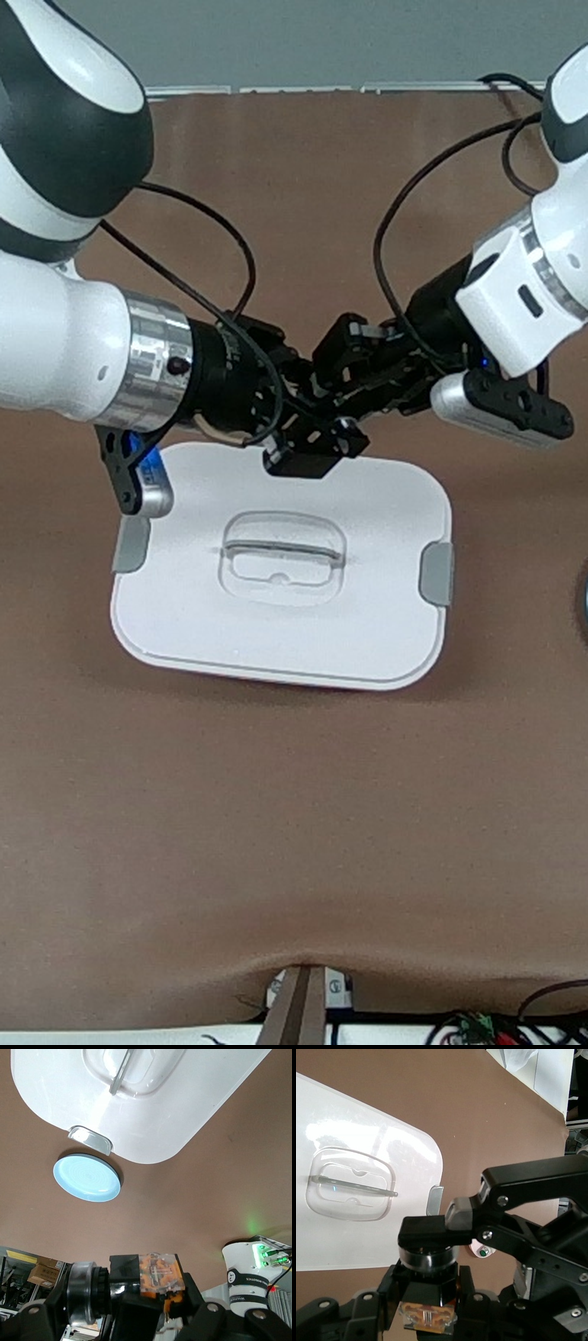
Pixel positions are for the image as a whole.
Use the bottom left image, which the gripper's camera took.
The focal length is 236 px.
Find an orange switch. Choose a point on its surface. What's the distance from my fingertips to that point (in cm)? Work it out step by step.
Where the fingertips would meet: at (127, 1281), depth ≈ 16.4 cm
Orange switch: at (158, 1275), depth ≈ 13.3 cm
Ahead = object depth − fingertip depth = 13.3 − 16.4 = -3.1 cm
Right of the fingertips ≈ 2.0 cm
Down from the fingertips ≈ -1.5 cm
Straight-line distance = √(ahead² + right² + down²) = √((-3.1)² + 2.0² + (-1.5)²) = 4.0 cm
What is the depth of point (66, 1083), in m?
0.286
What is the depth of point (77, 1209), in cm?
81.7
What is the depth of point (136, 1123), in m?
0.315
